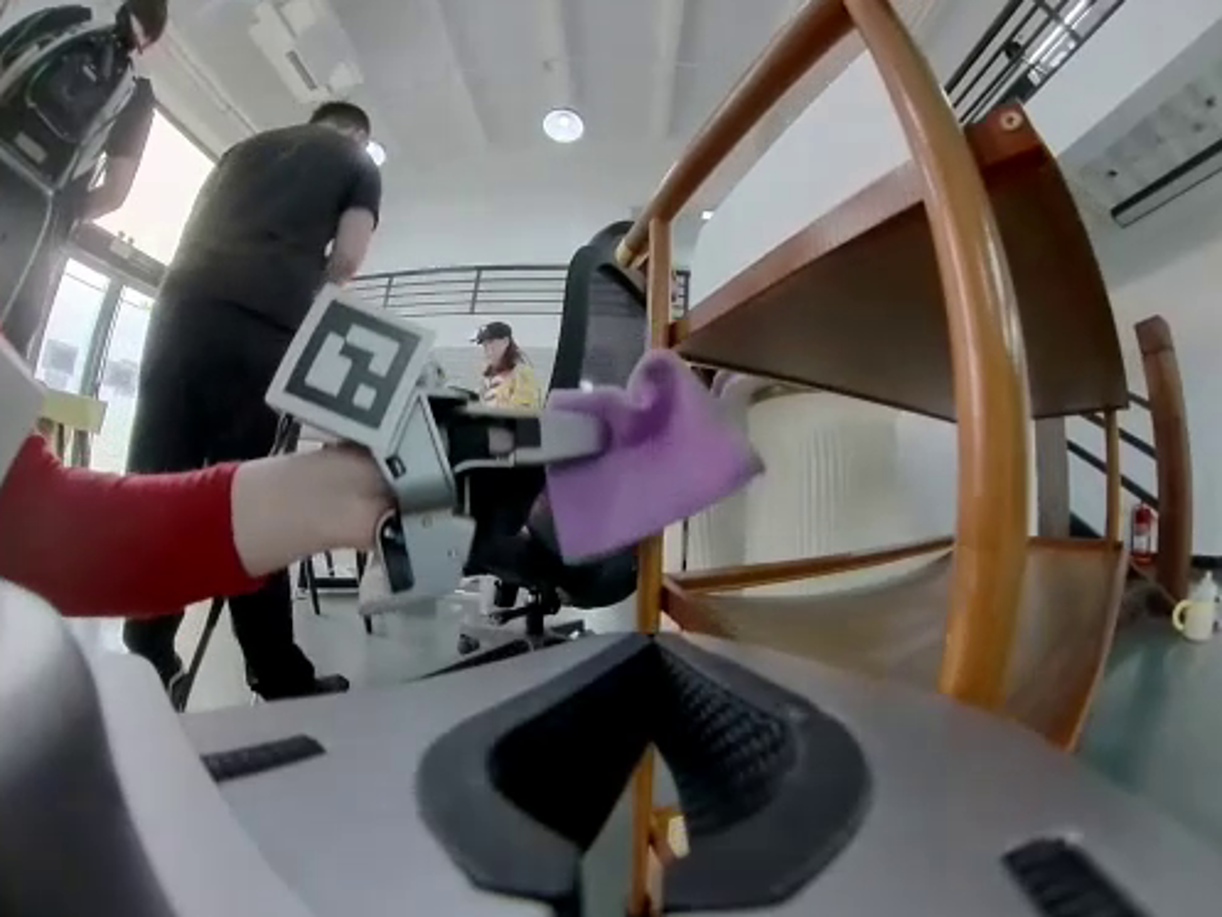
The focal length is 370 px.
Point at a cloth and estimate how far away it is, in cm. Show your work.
Pixel: (670, 458)
Edges: (548, 487), (722, 412)
Span in the image = √((722 − 548)² + (487 − 412)²) = 189 px
True span ≈ 13.3 cm
Depth = focal length × true span / span in the image = 370 × 13.3 / 189 = 26.0 cm
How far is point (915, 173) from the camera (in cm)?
9.3
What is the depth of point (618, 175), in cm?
474.1
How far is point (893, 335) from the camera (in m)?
0.22
